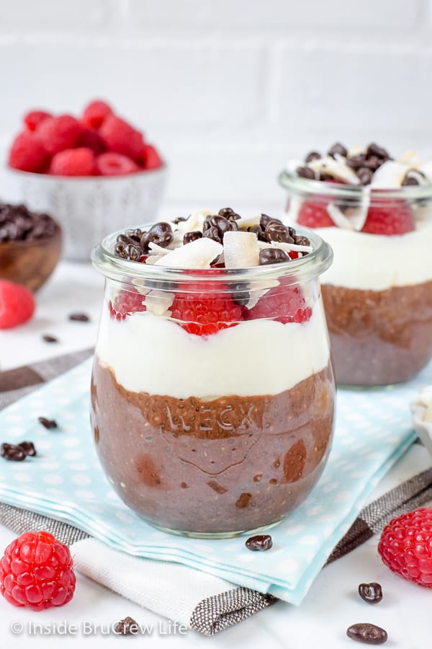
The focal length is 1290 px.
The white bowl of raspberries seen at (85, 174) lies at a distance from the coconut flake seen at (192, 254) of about 13 in.
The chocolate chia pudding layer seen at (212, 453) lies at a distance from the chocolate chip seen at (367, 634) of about 3 in.
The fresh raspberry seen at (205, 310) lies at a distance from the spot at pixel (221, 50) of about 19 in.
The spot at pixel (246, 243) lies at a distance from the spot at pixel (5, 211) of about 11 in.
